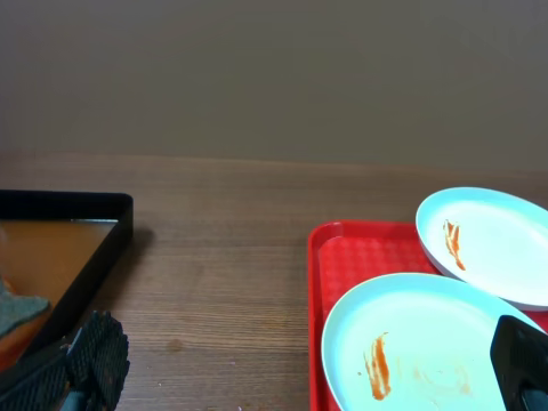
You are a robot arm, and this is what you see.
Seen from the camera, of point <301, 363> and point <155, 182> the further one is point <155, 182>.
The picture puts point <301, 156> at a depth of 60.7 centimeters.
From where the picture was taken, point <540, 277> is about 35.3 centimeters away.
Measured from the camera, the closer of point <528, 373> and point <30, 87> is point <528, 373>.
